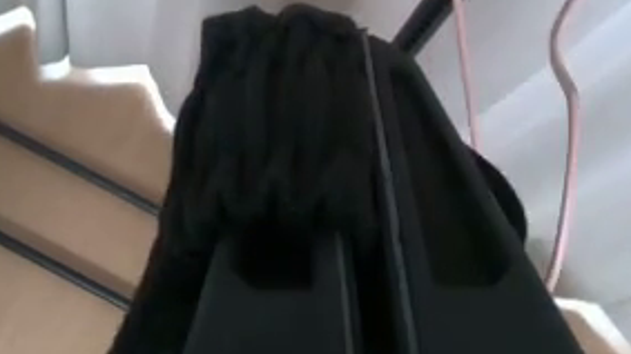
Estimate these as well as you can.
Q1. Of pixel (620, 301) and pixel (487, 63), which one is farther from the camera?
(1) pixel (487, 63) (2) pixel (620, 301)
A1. 2

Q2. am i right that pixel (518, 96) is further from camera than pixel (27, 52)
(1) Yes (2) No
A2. 2

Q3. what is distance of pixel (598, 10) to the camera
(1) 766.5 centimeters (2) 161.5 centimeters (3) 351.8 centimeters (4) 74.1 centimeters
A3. 4

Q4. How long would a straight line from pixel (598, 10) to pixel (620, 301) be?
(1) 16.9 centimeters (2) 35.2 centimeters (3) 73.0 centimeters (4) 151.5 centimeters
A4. 3

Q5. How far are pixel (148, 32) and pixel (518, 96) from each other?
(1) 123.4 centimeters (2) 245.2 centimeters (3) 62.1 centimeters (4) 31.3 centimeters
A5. 3

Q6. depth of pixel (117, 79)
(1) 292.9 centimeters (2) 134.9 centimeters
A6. 2

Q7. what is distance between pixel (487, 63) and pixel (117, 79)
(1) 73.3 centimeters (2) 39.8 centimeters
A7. 1

